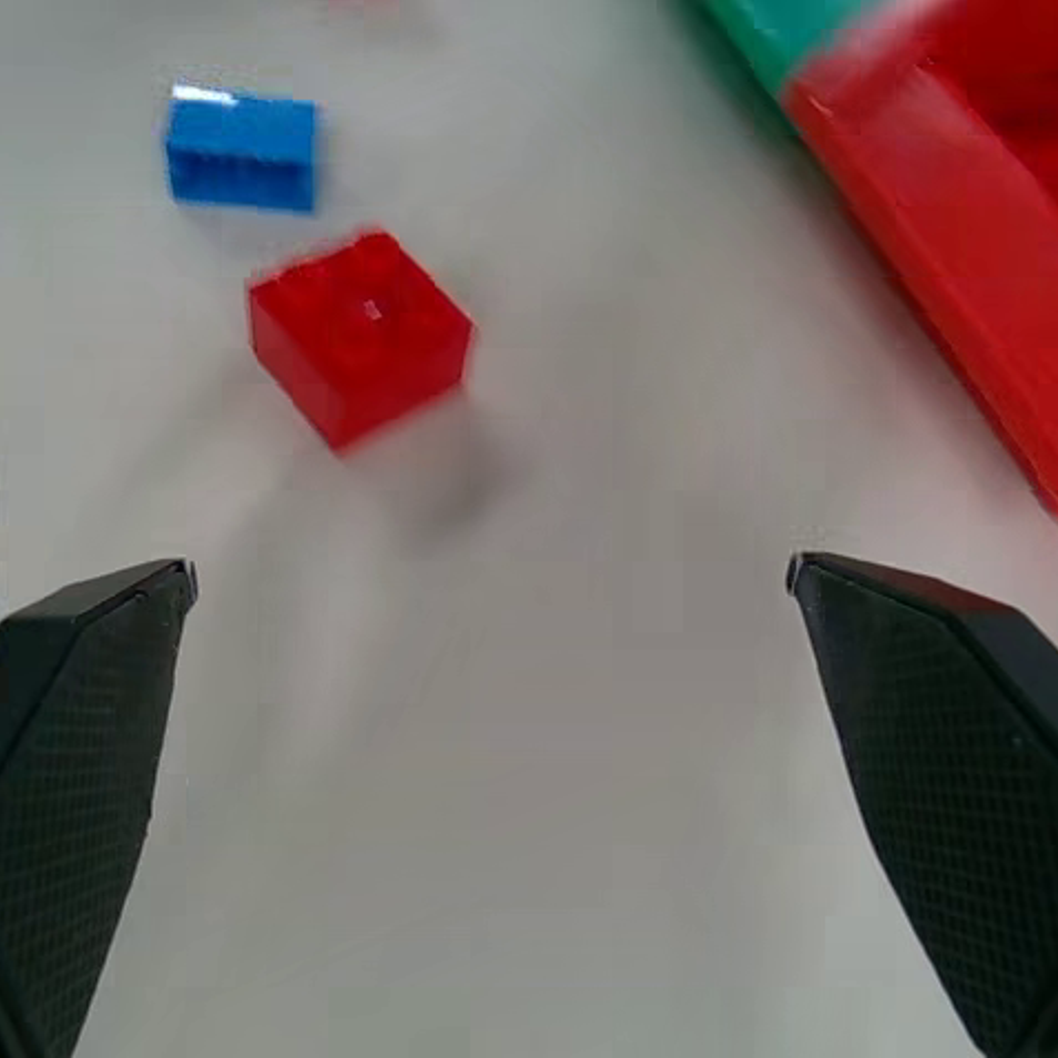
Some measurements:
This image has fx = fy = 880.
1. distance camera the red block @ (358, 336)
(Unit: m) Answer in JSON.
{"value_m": 0.169}
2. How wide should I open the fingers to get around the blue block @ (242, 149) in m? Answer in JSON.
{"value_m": 0.034}
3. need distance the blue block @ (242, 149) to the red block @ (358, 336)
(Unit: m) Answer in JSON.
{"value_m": 0.061}
